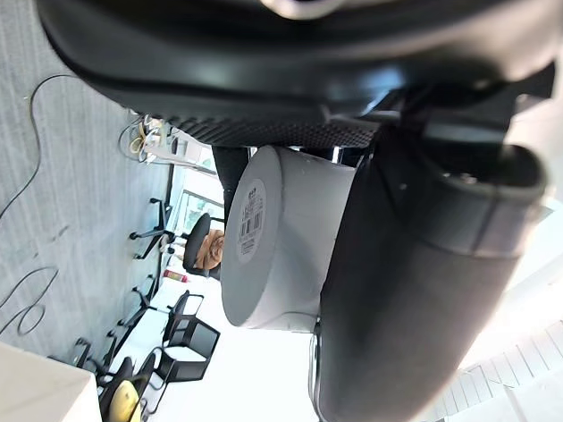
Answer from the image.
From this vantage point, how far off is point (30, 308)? approx. 52.5 inches
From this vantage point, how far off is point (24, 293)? approx. 49.6 inches
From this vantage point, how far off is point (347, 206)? approx. 2.4 inches
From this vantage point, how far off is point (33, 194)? approx. 44.4 inches
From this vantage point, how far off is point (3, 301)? approx. 45.2 inches
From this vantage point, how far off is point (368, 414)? approx. 2.4 inches
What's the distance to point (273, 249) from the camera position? approx. 3.0 inches
